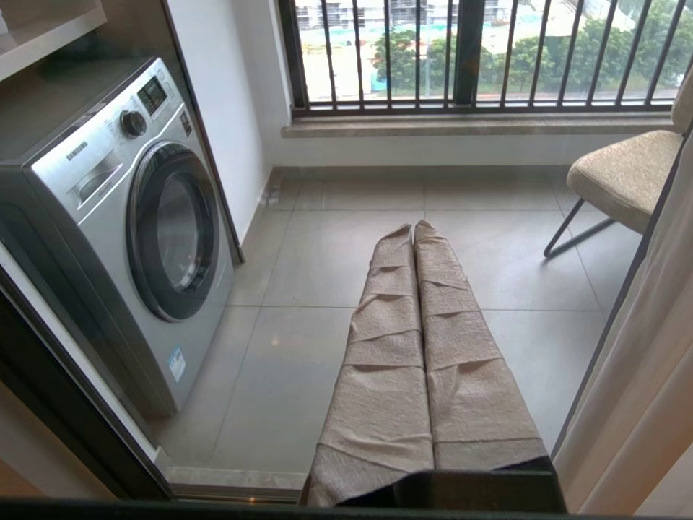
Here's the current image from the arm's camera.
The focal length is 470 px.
how far point [145, 69] from the silver washing machine at [125, 216]
1. 0.62 m 2. 0.42 m
2
how far point [211, 139] from point [464, 136]
1. 0.76 m 2. 1.11 m
2
how far point [237, 420] from point [226, 444]
1. 0.04 m 2. 0.02 m 3. 0.07 m
3
how far point [535, 261] from point [576, 144]
1. 1.77 m 2. 2.93 m 3. 0.65 m 4. 1.08 m
3
How far does the camera sit from the silver washing machine at [125, 216]?
1. 1.07 m 2. 0.69 m
1
Estimate the camera's range to point [464, 136].
1. 6.80 m 2. 12.31 m 3. 3.76 m 4. 2.07 m
4
From the camera, how far is point [237, 420]?
1. 6.39 m 2. 1.37 m 3. 2.96 m 4. 0.64 m
2
Range to point [145, 69]?
1. 1.22 m 2. 2.54 m 3. 0.28 m 4. 0.58 m
1
